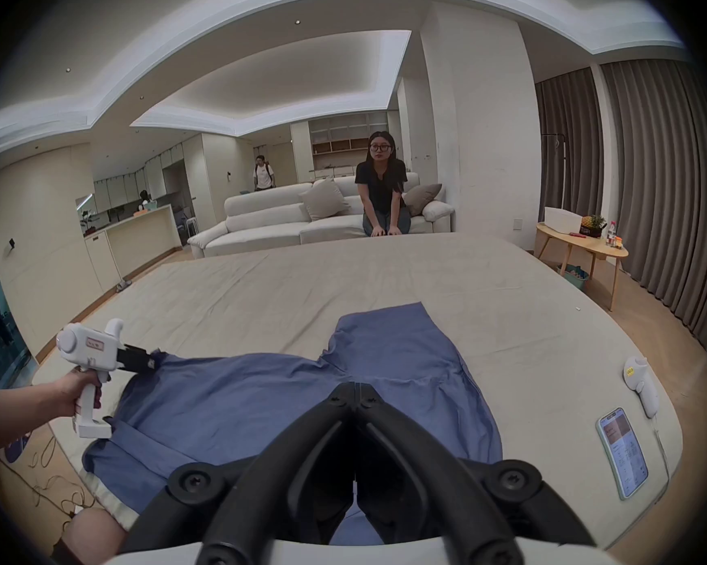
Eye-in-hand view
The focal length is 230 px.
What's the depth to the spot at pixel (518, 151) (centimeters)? 134.3 centimeters.
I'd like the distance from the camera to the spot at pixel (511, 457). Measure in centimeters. 18.3 centimeters.
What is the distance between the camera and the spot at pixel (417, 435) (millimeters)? 72 millimeters.
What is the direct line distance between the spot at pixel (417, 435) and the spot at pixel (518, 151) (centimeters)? 213.3 centimeters.
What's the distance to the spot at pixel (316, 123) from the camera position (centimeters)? 479.3 centimeters.
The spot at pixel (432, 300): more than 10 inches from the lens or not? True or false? True.
